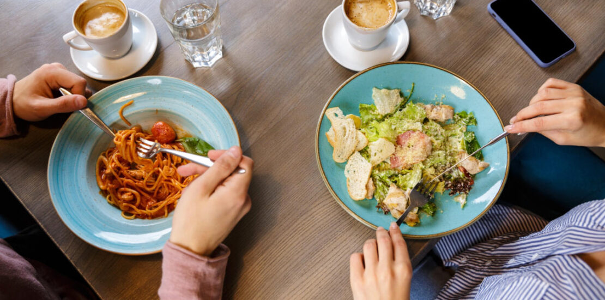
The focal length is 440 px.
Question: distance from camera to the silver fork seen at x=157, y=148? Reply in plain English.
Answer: From the lens, the silver fork seen at x=157, y=148 is about 0.634 m away.

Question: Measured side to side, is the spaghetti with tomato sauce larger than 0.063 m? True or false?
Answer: true

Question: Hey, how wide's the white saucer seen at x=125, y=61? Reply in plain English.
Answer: The white saucer seen at x=125, y=61 measures 0.130 m across.

